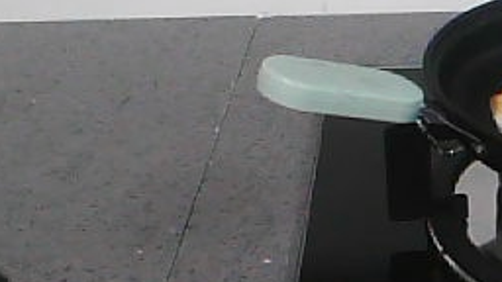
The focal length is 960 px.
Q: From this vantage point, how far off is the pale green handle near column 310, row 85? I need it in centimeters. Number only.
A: 33.8
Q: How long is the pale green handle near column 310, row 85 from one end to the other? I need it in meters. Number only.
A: 0.063
